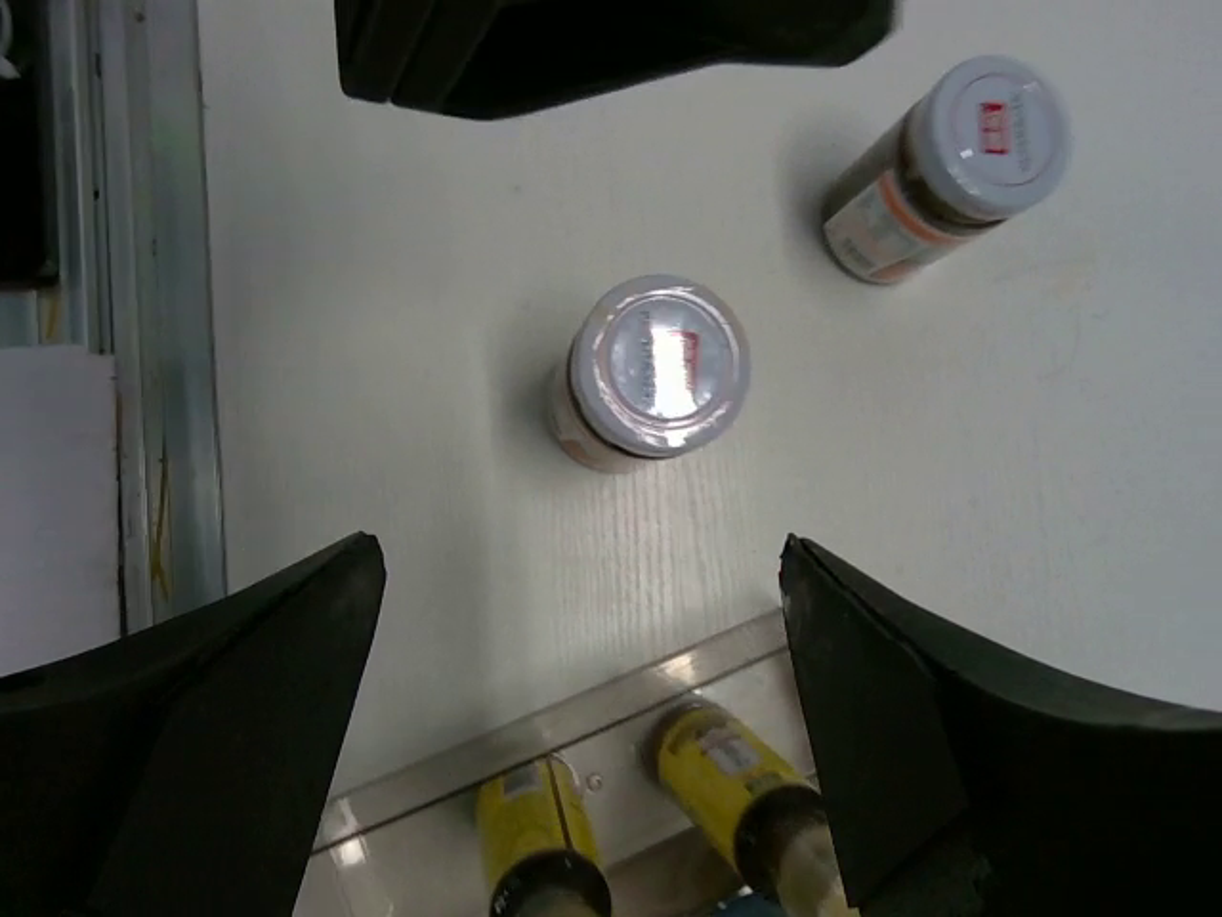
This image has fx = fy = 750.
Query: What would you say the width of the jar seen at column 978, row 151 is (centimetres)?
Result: 5.7 cm
